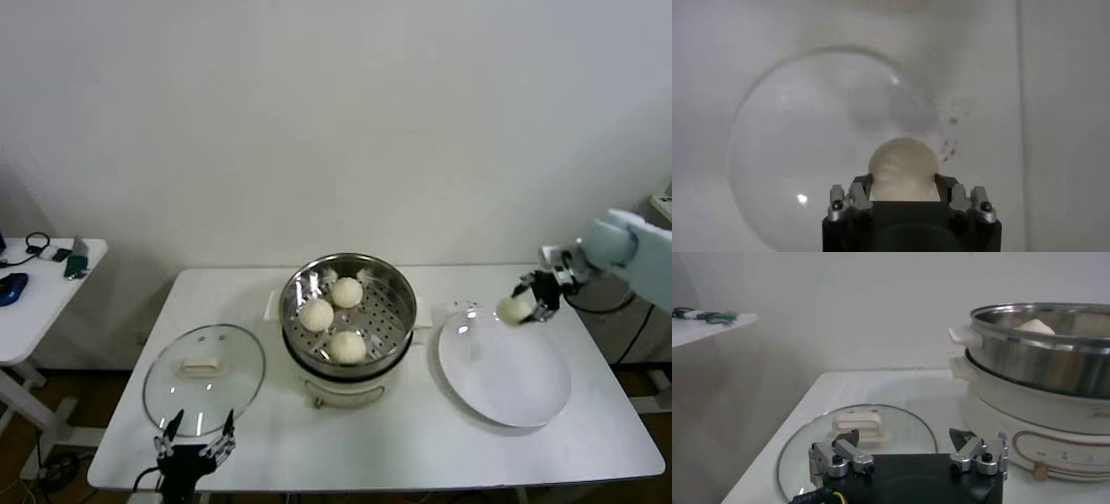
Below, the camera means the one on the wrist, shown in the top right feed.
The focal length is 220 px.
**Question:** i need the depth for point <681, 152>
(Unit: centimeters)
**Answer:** about 31.2 cm

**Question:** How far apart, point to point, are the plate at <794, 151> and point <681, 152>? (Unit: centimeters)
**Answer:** about 15.0 cm

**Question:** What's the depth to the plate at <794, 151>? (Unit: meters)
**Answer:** about 0.340 m

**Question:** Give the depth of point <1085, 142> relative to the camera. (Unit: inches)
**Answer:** about 15.4 in

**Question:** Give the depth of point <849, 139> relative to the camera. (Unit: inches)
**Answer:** about 14.2 in

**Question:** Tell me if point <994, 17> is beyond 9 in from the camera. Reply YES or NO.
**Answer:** YES

